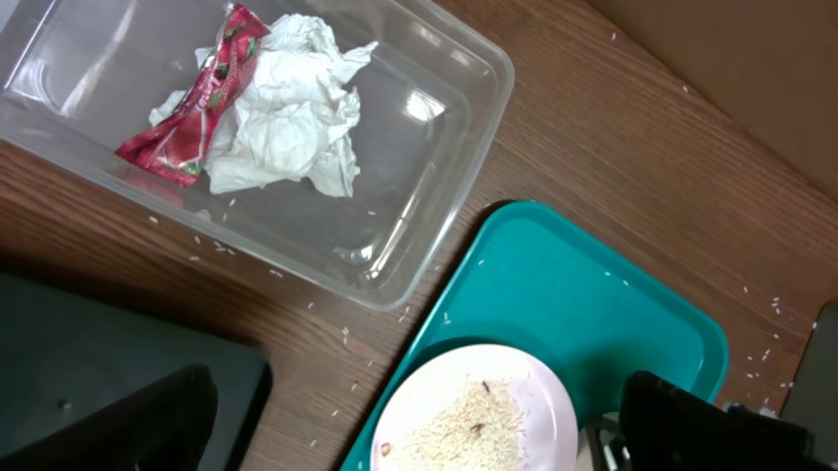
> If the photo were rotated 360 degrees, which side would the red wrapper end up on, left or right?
Left.
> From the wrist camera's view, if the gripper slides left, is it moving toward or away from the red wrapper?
Toward.
